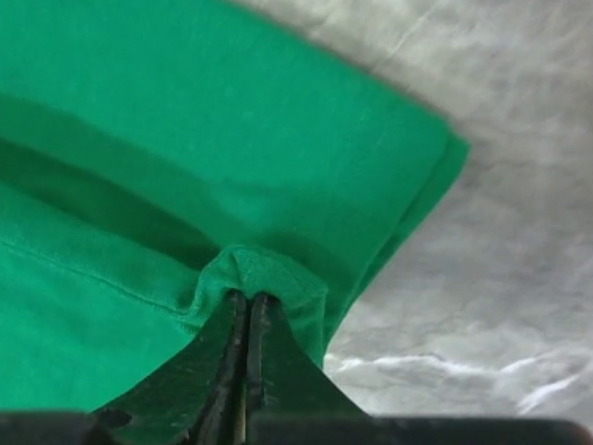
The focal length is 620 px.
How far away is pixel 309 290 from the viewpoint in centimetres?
15.6

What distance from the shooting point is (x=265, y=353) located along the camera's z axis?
102mm

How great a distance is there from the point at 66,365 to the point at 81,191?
0.065 metres

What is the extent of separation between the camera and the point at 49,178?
0.174 metres

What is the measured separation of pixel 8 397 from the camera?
0.213 metres

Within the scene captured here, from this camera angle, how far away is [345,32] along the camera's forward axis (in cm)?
15.5

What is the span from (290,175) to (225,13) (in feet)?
0.150

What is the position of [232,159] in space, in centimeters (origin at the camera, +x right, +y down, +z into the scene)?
(-1.8, -1.7, 17.0)

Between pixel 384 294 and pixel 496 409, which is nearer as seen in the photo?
pixel 384 294

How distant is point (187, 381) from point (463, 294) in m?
0.122

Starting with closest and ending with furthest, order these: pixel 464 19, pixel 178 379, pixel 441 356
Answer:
pixel 178 379 → pixel 464 19 → pixel 441 356

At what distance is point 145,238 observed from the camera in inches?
7.11

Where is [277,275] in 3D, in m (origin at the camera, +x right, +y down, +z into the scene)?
(-0.005, 0.013, 0.152)

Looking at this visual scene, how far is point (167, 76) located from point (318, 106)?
40 mm

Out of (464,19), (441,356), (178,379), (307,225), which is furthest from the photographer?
(441,356)

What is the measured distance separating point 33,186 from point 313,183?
81 mm

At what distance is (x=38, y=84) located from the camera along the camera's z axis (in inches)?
6.38

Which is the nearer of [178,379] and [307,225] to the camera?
[178,379]

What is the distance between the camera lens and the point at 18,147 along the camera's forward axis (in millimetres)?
171

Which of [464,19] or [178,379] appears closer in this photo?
[178,379]

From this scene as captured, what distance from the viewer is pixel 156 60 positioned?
0.158 metres

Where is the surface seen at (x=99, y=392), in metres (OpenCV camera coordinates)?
(-0.067, 0.058, 0.208)

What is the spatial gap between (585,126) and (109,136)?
12.8 centimetres
